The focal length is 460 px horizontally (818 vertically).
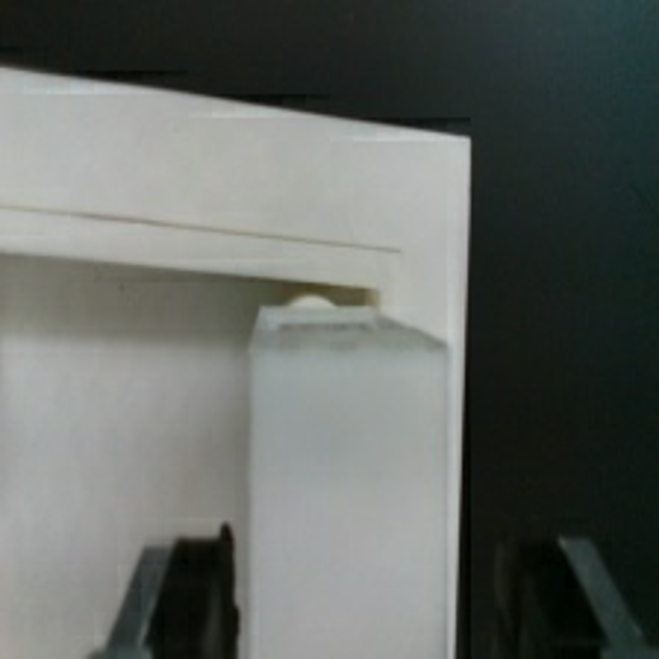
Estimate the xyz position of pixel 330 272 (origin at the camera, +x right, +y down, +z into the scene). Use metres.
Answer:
(-0.001, -0.008, 0.131)

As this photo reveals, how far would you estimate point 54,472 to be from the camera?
0.150 metres

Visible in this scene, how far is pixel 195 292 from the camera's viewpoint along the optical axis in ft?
0.503

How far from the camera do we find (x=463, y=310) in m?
0.135

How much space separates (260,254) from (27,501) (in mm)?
91

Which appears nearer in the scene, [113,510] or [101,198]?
[101,198]

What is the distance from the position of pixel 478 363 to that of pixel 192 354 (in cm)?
10.0

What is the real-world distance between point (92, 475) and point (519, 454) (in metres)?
0.148

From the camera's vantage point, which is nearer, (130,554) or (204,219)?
(204,219)

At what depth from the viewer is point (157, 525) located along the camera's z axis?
0.506 ft

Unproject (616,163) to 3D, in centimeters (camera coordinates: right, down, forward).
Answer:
(10.4, -3.3, 17.2)

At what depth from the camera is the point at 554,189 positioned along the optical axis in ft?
0.555

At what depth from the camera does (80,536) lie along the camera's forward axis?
15.1 centimetres

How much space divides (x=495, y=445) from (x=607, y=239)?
60 mm

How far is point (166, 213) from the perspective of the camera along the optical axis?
126mm

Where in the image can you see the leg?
(348, 486)

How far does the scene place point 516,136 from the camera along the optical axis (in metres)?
0.167

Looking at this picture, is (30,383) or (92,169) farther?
(30,383)
